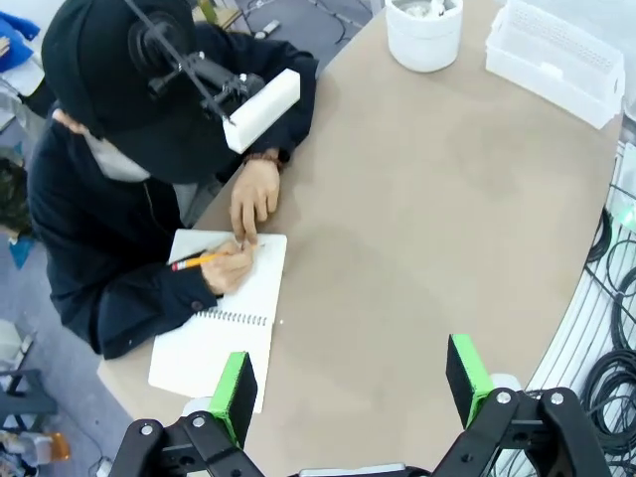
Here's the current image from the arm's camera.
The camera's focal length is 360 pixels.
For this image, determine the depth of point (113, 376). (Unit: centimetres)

roughly 55.4 centimetres

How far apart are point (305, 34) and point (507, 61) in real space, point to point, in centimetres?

roughly 174.1 centimetres

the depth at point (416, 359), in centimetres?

roughly 47.8 centimetres

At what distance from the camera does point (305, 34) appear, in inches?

roughly 76.8 inches

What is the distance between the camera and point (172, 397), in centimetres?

roughly 52.4 centimetres

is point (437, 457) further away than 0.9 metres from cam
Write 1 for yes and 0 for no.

0

